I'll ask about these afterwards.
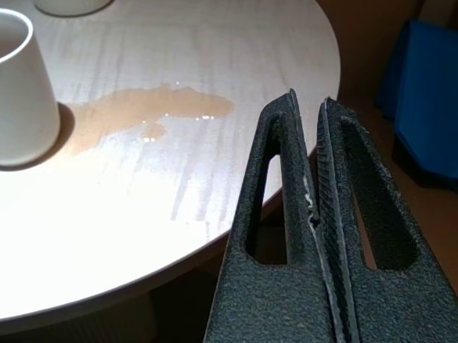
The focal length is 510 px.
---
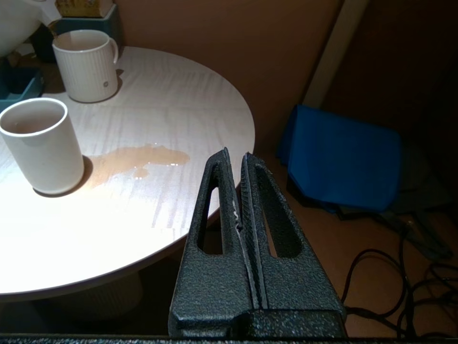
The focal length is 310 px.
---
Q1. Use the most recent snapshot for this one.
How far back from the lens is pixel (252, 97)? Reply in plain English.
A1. Pixel (252, 97) sits 863 mm from the camera.

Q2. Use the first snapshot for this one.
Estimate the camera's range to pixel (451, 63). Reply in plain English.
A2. Relative to the camera, pixel (451, 63) sits at a depth of 727 mm.

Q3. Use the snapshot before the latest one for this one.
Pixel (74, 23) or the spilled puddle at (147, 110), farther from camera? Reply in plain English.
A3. When pixel (74, 23) and the spilled puddle at (147, 110) are compared by camera distance, the farther is pixel (74, 23).

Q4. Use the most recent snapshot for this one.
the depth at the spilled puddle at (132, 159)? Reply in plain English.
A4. The distance from the camera to the spilled puddle at (132, 159) comes out to 431 mm.

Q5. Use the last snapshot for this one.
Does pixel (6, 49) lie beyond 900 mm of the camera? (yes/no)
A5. no

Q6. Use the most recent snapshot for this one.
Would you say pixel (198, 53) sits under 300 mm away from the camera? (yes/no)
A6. no

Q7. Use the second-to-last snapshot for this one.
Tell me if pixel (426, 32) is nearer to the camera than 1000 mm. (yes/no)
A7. yes

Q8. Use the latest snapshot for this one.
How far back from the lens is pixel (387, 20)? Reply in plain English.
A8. Pixel (387, 20) appears at a camera distance of 672 mm.

